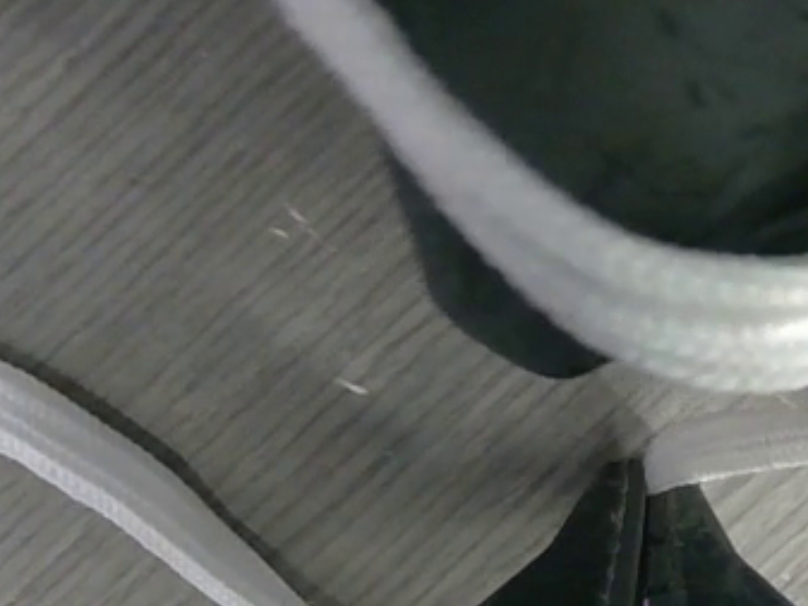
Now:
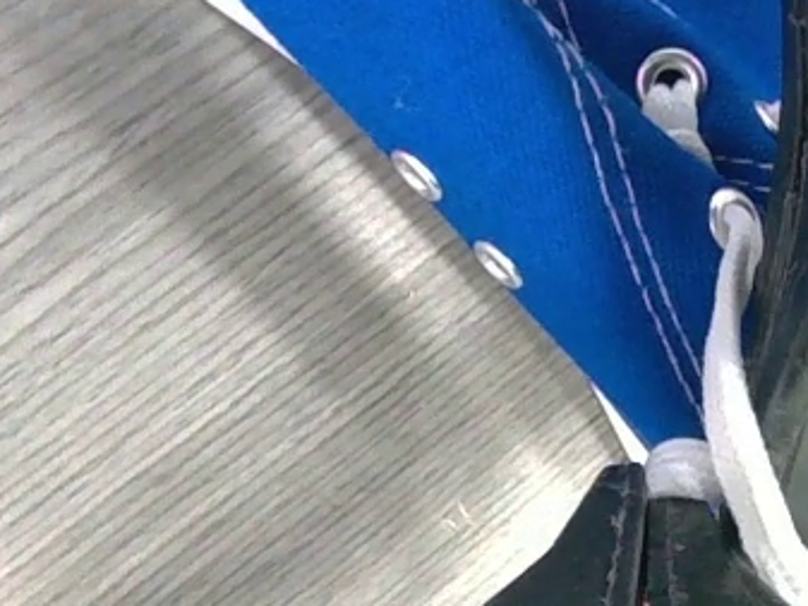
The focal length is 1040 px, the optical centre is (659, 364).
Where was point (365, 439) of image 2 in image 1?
[127, 105]
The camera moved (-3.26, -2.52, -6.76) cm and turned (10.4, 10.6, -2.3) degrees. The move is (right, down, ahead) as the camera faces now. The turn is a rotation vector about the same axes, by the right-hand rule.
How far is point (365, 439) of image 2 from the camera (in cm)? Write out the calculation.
Same point in image 1: (127, 105)
Lens distortion: small
With the camera's turn undone = (127, 105) rotated by (-10.4, -10.6, 2.3) degrees = (-113, 253)
Parallax in x = -113 − 365 = -478 px
Pixels from centre = -113 − 659 = -772 px
Depth = (focal length × move right − pixels from centre × move ahead) ÷ parallax = (1040 × (-3.26) − (-772) × (-6.76)) ÷ (-478) = (-3390.4 − 5218.72) ÷ (-478) = -8609.12 ÷ (-478) = 18.0 cm
